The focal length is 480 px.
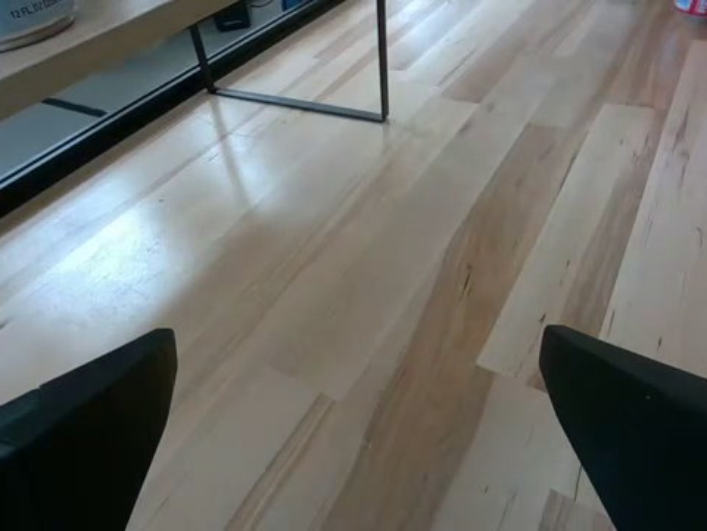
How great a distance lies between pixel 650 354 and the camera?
0.736ft

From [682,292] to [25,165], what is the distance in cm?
46.1

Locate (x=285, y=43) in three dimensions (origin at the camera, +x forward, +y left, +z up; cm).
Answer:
(57.2, 8.4, 26.8)

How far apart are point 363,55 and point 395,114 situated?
5.76 inches

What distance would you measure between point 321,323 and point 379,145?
0.596 feet

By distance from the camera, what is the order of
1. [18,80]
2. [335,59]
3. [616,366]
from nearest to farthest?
[616,366] < [18,80] < [335,59]

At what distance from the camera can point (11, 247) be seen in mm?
324

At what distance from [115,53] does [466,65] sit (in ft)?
1.212

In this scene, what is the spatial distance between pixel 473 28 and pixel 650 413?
1.799ft

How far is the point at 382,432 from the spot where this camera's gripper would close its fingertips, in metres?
0.110

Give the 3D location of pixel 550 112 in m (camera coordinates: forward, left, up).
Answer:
(0.389, -0.154, 0.120)

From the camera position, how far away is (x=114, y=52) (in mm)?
181

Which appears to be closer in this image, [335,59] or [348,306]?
[348,306]

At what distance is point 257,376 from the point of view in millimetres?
231

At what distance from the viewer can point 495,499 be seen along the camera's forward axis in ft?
0.602

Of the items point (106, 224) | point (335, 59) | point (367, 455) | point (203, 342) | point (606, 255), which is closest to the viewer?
point (367, 455)

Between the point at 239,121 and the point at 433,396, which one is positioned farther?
the point at 239,121

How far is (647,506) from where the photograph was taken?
0.081 metres

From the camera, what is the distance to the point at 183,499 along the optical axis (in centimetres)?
19.0

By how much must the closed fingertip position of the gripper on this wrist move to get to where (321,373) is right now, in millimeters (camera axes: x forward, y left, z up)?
(120, 17, -32)

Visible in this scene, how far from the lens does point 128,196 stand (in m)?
0.358

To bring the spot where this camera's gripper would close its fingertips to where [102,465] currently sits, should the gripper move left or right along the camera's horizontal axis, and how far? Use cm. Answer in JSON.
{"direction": "left", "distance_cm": 4.2}

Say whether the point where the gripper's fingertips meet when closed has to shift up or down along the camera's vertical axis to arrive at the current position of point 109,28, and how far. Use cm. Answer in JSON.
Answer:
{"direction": "up", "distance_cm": 11.2}

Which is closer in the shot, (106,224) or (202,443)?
(202,443)

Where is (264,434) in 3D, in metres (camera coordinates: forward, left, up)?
(0.209, 0.040, -0.075)

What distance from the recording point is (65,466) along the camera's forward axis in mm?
64

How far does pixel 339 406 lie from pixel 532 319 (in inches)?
4.16
